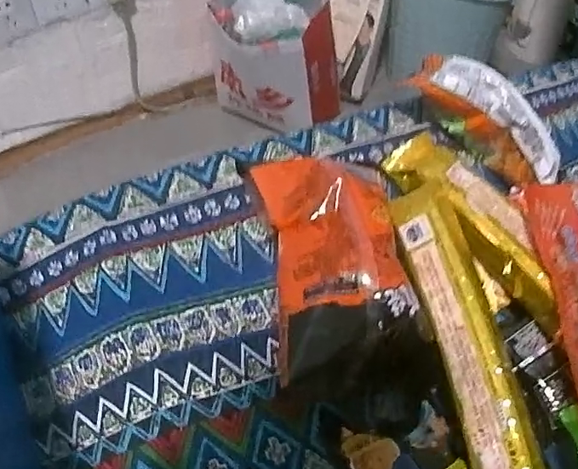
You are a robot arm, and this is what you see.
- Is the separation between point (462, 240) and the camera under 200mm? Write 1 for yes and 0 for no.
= 0
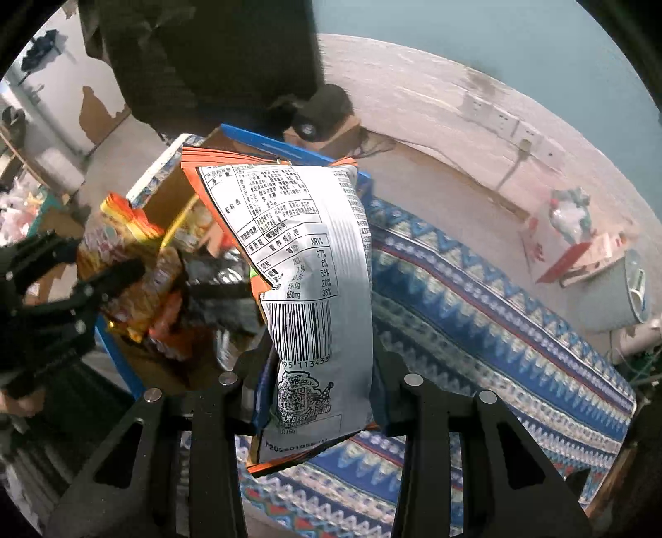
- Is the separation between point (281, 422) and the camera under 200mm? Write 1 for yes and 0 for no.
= 1
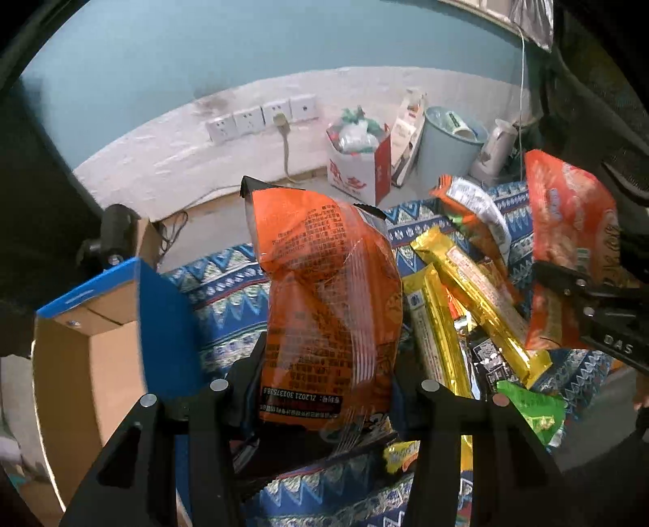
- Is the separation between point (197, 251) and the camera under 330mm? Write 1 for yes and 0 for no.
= 0
